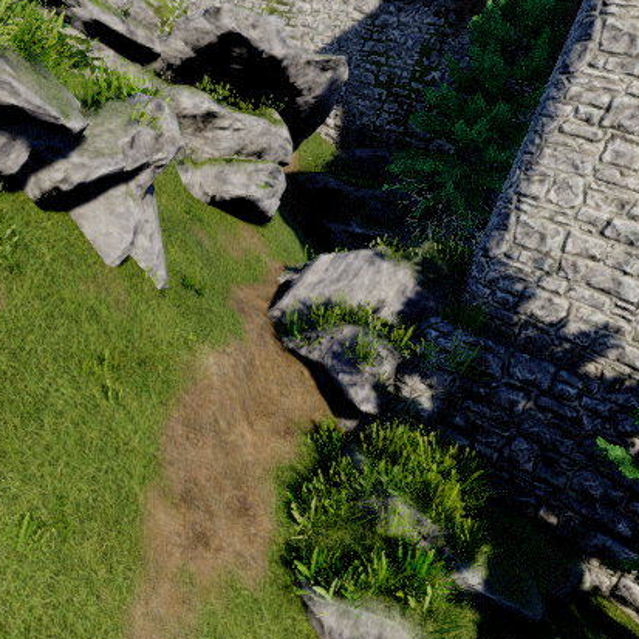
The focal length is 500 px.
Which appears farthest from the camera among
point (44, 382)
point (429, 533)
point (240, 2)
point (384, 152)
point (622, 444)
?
point (240, 2)

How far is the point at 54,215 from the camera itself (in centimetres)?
732

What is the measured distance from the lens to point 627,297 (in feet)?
30.2

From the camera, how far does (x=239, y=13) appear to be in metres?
13.3

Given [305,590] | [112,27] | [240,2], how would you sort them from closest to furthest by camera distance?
[305,590]
[112,27]
[240,2]

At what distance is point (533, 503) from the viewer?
30.3 ft

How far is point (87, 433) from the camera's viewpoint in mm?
5984

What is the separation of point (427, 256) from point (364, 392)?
344cm

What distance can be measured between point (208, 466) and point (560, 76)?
940 cm

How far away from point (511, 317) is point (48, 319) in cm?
818

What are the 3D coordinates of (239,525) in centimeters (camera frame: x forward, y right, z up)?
(718, -118, -295)

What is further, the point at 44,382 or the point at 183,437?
the point at 183,437

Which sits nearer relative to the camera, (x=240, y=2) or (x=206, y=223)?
(x=206, y=223)

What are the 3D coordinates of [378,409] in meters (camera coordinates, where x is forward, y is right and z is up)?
(9.58, 1.08, -1.69)

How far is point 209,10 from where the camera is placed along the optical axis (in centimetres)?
1304

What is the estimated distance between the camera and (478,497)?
8506 mm

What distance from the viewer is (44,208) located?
7147 mm

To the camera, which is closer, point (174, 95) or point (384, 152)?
point (174, 95)

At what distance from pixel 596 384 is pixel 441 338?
8.99 ft

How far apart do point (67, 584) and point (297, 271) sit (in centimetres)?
1011

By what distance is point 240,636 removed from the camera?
6178 mm

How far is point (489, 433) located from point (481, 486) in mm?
1296

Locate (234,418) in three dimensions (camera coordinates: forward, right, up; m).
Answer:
(8.33, -1.46, -1.66)
